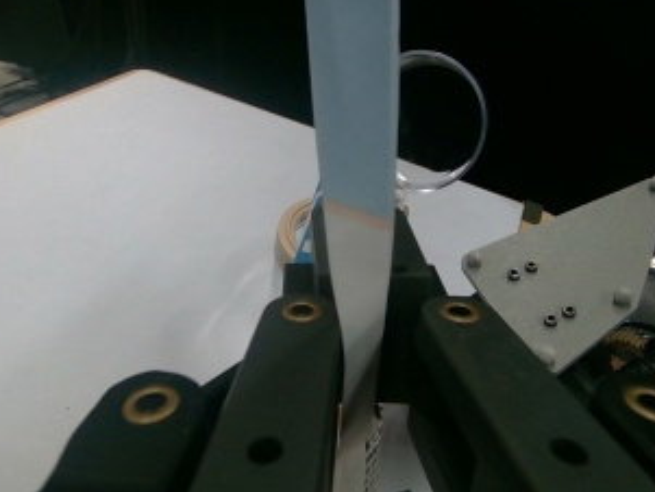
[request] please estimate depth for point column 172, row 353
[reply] approximately 29.9 cm
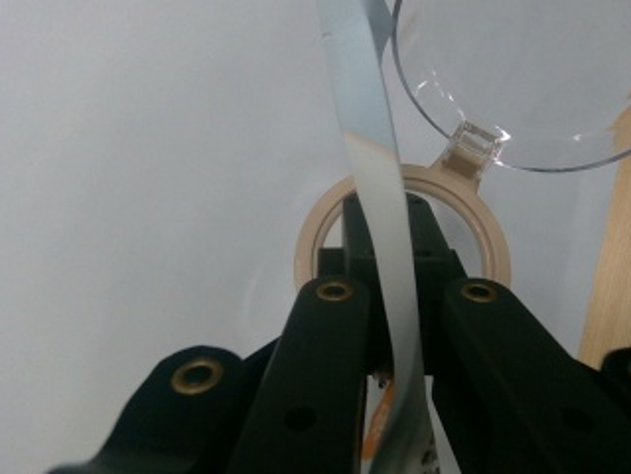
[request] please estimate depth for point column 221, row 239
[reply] approximately 26.1 cm
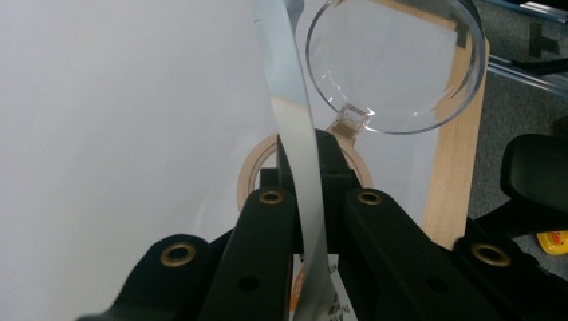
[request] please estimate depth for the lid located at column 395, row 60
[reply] approximately 13.9 cm
